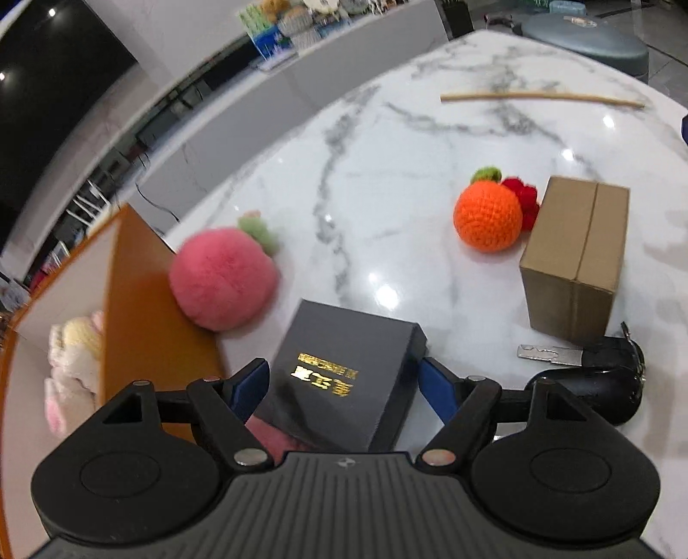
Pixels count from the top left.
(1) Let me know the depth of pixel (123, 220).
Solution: 19.0 cm.
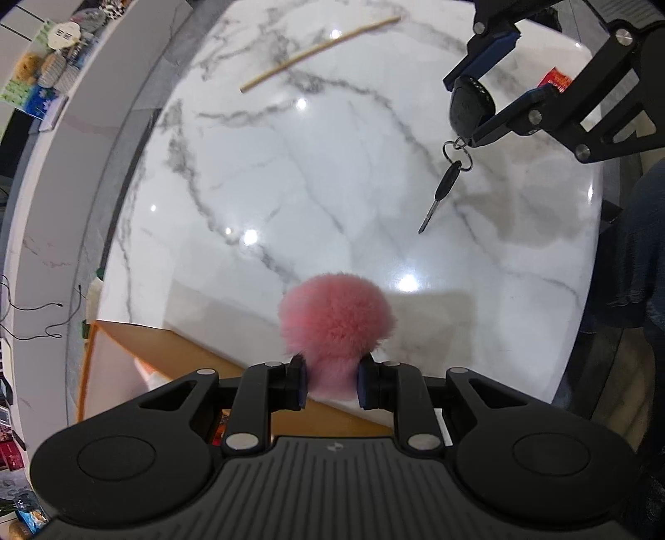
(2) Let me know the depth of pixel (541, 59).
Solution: 23.8 cm.
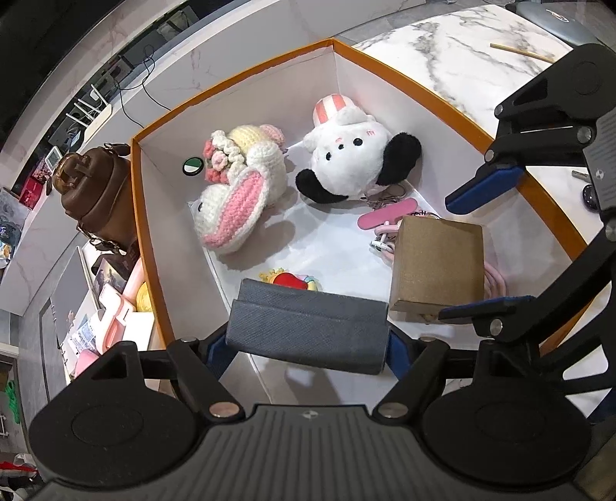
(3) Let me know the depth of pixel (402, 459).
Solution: 4.2 cm.
